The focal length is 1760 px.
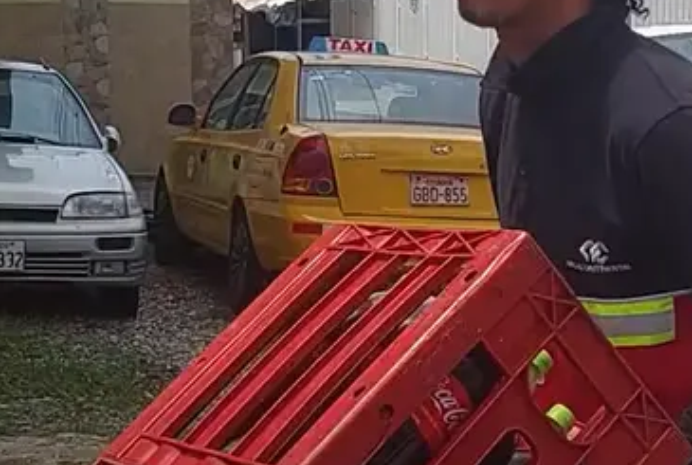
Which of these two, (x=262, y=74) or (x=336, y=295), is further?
(x=262, y=74)

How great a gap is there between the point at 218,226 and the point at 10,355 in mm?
2362

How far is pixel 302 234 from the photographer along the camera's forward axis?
903 cm

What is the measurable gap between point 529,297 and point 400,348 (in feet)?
0.53

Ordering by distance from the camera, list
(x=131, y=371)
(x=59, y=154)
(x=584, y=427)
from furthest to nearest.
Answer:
1. (x=59, y=154)
2. (x=131, y=371)
3. (x=584, y=427)

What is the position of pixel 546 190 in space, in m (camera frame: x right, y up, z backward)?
(0.26, 0.05, -2.26)

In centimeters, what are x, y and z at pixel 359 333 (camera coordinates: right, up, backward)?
(2, -12, -215)

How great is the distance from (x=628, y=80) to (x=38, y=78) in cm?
871

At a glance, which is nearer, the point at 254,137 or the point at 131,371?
the point at 131,371

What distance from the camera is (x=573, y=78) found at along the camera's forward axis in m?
2.24

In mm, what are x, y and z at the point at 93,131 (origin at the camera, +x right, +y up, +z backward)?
(-1485, 591, -10293)

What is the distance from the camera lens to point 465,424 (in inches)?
78.7

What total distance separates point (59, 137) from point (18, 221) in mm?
1287

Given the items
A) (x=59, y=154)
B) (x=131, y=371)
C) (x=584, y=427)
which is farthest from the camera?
(x=59, y=154)

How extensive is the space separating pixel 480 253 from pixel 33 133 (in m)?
8.27

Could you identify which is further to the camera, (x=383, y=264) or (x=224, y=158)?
(x=224, y=158)

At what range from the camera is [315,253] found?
243 cm

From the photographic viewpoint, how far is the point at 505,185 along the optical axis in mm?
2410

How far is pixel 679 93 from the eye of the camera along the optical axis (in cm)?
212

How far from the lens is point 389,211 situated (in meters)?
9.08

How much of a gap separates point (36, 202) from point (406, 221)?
1.91m

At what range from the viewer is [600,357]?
80.7 inches

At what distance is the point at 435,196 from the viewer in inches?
358
